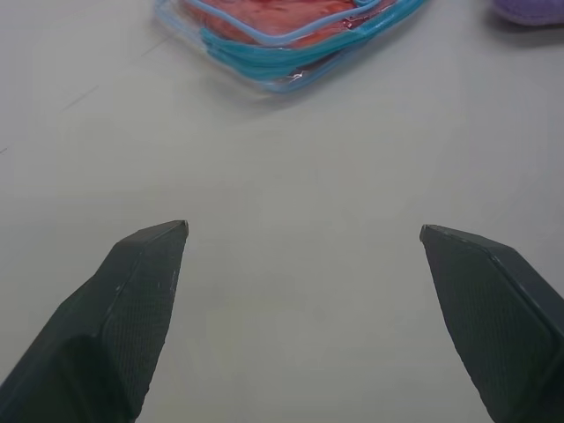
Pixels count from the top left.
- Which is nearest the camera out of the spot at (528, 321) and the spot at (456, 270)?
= spot at (528, 321)
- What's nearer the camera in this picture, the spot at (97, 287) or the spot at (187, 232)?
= spot at (97, 287)
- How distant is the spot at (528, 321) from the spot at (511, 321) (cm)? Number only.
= 0.3
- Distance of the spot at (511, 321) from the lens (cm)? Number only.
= 6.3
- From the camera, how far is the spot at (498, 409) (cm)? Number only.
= 6.6
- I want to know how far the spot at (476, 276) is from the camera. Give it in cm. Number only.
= 7.4
